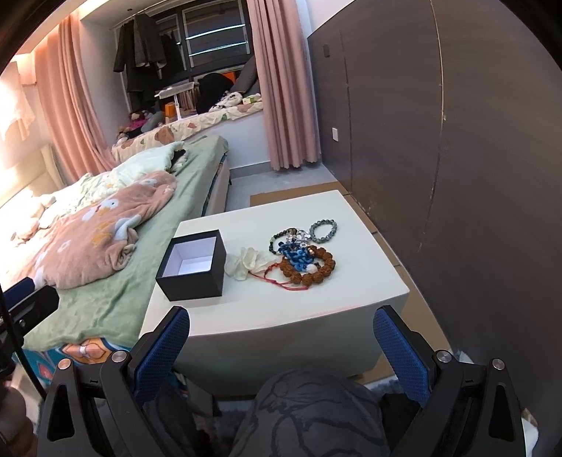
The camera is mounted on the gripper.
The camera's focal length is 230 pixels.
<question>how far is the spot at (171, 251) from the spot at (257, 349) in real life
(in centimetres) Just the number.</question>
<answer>24.3</answer>
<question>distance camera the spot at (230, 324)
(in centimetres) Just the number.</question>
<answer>30.7</answer>
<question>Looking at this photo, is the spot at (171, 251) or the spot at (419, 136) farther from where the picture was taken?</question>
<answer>spot at (419, 136)</answer>
